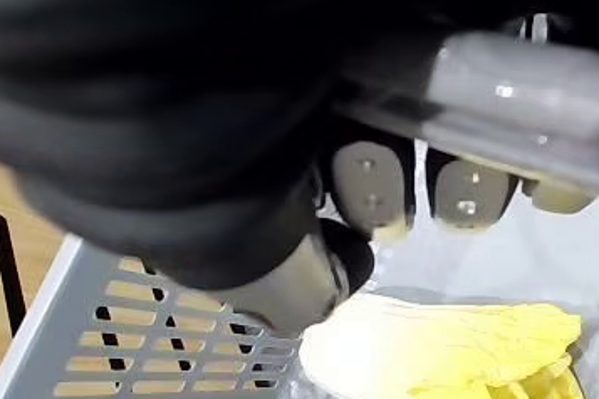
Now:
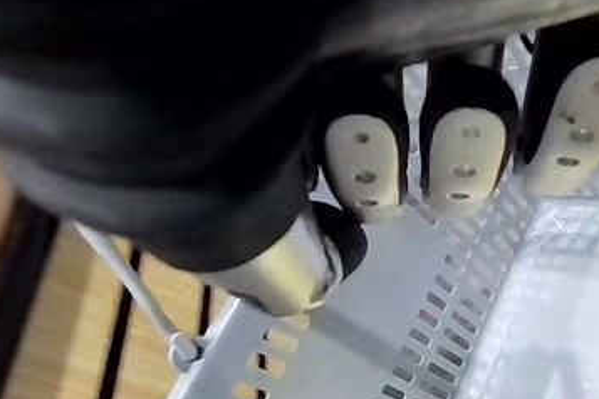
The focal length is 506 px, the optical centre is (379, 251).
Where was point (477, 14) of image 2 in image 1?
moved
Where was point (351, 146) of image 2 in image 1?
moved
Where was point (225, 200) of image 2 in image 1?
on the gripper
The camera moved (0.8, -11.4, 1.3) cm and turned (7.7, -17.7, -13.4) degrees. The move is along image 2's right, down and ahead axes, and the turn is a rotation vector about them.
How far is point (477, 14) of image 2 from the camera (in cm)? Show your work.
Match in image 1: it moved, so can't triangulate
Estimated depth: about 7.3 cm
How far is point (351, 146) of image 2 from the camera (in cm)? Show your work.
Match in image 1: it moved, so can't triangulate
Estimated depth: about 8.8 cm
